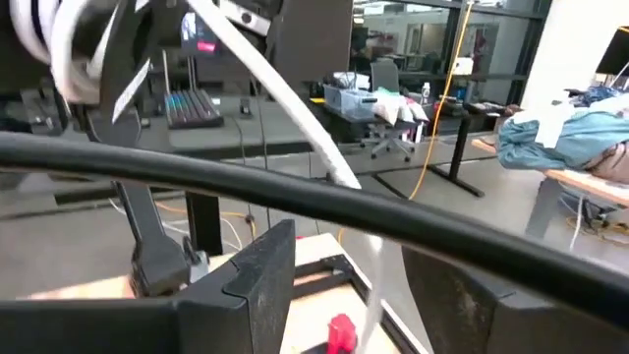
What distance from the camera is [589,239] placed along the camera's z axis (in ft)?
7.554

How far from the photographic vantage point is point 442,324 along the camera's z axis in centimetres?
7.7

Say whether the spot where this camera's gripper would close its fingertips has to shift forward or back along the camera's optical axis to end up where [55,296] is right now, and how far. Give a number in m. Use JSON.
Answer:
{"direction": "forward", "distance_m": 0.495}

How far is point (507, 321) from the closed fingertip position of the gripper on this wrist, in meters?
0.059

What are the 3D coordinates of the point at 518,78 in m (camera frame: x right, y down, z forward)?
(2.500, -1.255, 3.977)

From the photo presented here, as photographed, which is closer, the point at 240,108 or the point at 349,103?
the point at 240,108

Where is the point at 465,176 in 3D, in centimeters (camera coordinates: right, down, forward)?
(151.2, -1.0, 330.8)

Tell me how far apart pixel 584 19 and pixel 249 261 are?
15.246 ft

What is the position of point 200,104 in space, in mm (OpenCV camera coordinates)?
(-413, -249, 1082)

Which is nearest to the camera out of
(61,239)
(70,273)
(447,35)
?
(70,273)

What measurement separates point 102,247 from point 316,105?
179.9 centimetres

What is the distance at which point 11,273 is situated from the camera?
1.666m

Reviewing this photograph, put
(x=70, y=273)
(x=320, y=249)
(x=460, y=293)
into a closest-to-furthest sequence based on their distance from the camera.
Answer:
(x=460, y=293), (x=320, y=249), (x=70, y=273)

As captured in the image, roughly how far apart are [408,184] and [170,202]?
2.100 m

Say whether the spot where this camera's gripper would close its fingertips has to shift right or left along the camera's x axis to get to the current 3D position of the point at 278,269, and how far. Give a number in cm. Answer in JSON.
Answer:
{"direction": "left", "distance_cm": 2.1}

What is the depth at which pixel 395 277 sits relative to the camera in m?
1.903

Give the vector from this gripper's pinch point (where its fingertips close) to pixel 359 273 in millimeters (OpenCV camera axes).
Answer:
(74, 192, 583)

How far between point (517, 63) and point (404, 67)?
1.483 m

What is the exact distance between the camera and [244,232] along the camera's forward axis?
2189mm

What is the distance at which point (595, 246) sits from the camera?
2.229m

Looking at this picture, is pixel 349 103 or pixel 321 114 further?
pixel 321 114

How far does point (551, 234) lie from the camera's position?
2302 millimetres

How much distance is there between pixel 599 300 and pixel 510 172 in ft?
13.164

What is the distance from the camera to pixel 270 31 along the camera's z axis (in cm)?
20.5

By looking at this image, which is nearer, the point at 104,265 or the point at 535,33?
the point at 104,265

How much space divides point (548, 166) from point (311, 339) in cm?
137.2

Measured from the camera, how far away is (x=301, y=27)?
108.38 inches
